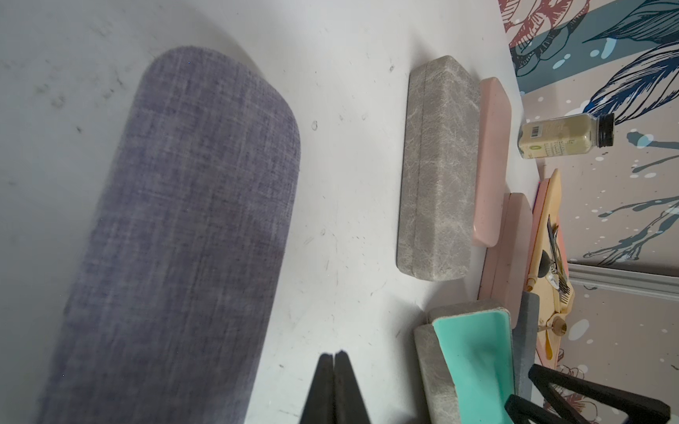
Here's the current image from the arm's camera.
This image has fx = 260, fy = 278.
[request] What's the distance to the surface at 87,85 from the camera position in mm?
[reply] Its depth is about 87 millimeters.
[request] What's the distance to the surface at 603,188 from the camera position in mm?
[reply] Its depth is about 578 millimeters.
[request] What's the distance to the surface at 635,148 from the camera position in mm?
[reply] Its depth is about 494 millimeters.
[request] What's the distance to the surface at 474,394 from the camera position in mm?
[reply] Its depth is about 242 millimeters.
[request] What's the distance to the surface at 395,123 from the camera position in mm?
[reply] Its depth is about 210 millimeters.
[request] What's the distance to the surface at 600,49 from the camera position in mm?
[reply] Its depth is about 403 millimeters.
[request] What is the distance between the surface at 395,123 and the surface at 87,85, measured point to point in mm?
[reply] The distance is about 180 millimeters.
